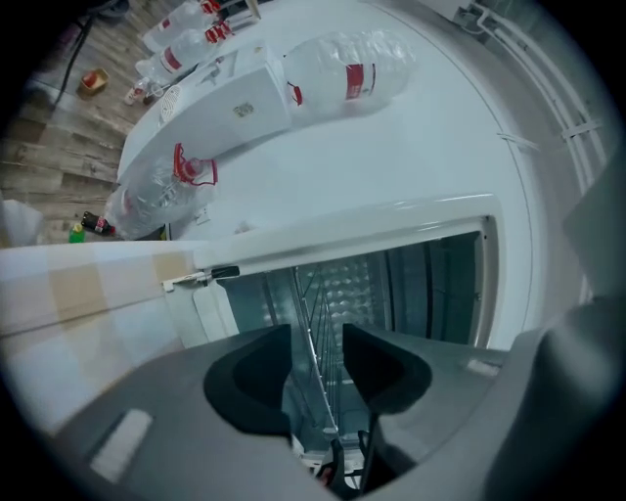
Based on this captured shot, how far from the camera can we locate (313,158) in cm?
48.2

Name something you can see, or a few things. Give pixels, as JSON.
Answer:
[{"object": "wire rack", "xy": [308, 312]}]

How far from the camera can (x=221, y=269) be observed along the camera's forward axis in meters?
0.09

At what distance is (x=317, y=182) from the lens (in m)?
0.49

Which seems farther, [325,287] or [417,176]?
[417,176]

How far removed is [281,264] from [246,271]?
2.6 cm

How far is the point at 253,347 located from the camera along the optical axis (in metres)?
0.06

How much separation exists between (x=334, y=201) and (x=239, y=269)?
44.9 centimetres

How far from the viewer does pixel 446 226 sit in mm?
72

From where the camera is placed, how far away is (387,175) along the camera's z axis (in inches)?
18.09

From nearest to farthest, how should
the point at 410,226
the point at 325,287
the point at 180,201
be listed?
the point at 410,226, the point at 325,287, the point at 180,201

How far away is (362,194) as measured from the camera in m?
0.47

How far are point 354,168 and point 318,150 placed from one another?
0.495 feet

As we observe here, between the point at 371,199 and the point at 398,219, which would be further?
the point at 371,199

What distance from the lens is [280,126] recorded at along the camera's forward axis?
460 mm

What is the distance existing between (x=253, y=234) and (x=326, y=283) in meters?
0.27

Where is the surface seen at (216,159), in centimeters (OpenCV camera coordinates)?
(-42.8, -40.6, 51.4)

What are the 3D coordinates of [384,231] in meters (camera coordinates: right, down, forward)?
(0.039, -0.011, 0.076)
